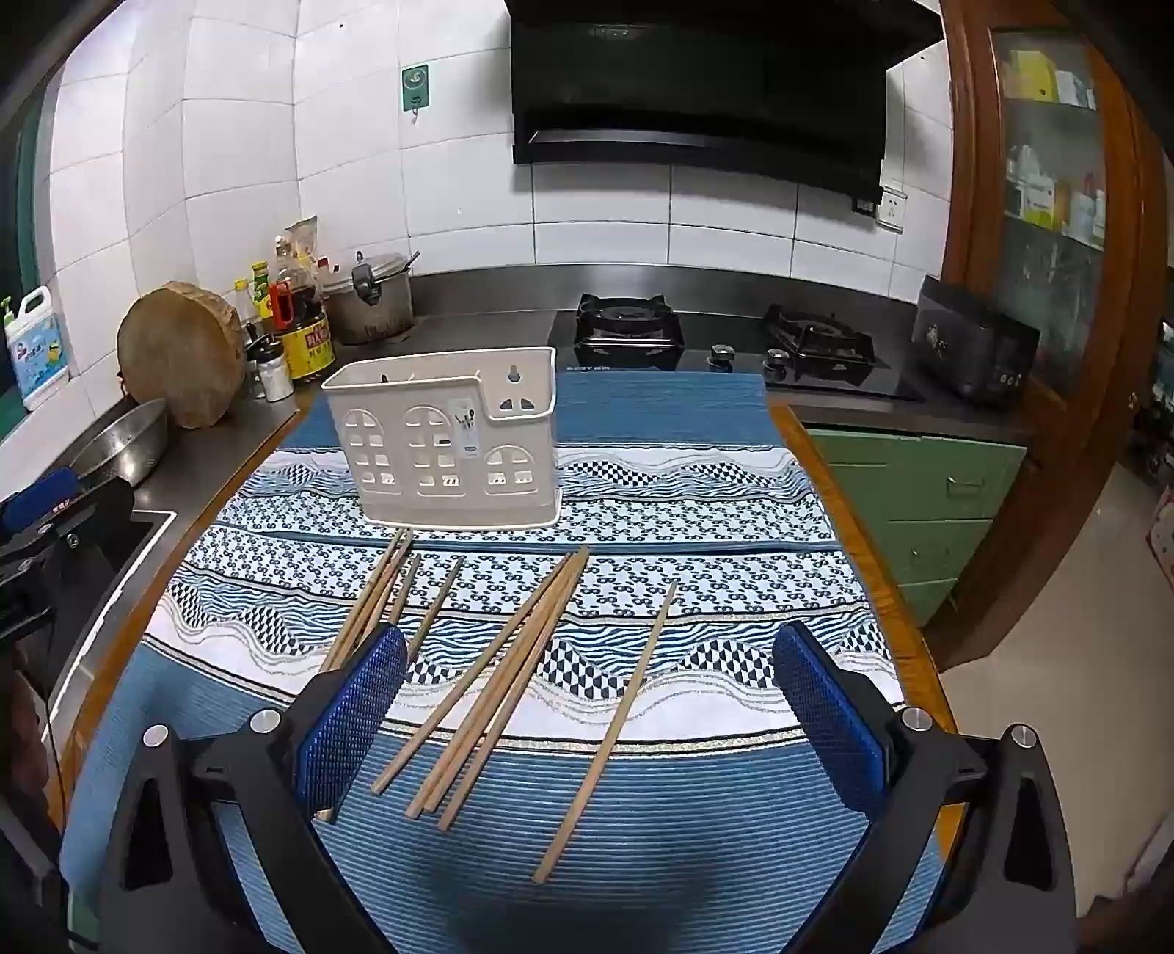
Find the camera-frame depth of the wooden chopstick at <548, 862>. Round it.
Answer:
Roughly 18 cm
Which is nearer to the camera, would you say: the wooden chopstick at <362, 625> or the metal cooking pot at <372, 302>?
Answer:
The wooden chopstick
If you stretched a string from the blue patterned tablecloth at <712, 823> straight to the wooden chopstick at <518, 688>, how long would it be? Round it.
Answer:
Roughly 15 cm
